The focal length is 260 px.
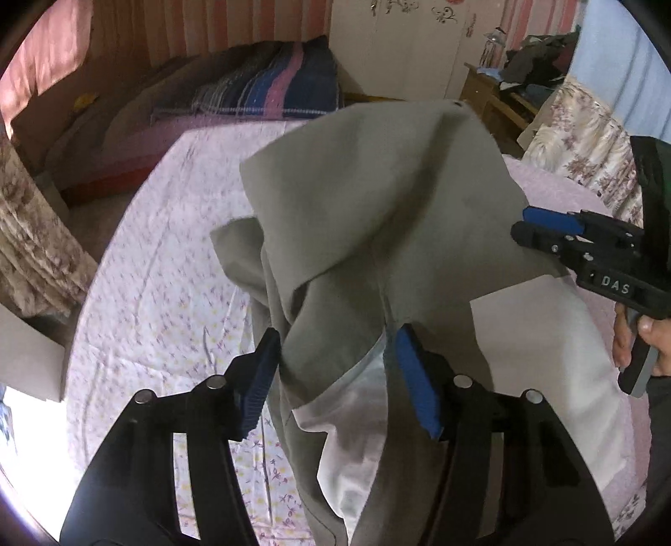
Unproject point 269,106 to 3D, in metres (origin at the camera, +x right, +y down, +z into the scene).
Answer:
(-0.287, -0.692, 0.921)

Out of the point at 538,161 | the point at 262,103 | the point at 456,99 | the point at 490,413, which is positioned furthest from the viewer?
the point at 456,99

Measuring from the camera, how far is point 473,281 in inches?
4.96

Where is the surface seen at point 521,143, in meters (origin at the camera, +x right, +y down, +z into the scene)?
(0.902, -0.615, 0.913)

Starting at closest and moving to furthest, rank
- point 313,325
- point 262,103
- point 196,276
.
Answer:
1. point 313,325
2. point 196,276
3. point 262,103

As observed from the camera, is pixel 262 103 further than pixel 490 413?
Yes

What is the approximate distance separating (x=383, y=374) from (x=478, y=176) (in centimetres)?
14.6

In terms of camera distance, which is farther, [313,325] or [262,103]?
[262,103]

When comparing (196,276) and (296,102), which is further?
(296,102)

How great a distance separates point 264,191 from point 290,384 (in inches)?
3.67

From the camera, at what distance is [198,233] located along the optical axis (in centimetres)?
22.6

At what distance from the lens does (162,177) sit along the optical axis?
0.274 metres

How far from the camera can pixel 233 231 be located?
0.520 ft

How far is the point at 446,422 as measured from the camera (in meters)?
0.061

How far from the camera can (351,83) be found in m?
1.982

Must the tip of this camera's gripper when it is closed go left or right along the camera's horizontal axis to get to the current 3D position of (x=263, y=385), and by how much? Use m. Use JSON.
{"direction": "left", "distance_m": 0.026}

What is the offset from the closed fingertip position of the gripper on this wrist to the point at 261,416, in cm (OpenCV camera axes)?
(-5.0, 6.3, 1.8)

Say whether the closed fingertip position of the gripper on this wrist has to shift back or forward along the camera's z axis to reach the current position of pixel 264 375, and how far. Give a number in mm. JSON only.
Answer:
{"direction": "back", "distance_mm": 42}

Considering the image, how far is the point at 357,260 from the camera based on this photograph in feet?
0.393

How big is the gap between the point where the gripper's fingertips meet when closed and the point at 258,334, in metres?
0.064

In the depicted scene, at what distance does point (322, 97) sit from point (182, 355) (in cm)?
114.5

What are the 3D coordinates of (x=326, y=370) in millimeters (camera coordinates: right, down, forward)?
(-4, 42, 103)

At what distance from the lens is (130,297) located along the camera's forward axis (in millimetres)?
182

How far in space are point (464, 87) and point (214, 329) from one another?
224.9 cm

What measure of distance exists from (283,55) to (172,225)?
1939mm

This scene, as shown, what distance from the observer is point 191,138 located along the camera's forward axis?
32.8 centimetres

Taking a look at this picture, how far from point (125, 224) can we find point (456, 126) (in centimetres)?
35.8
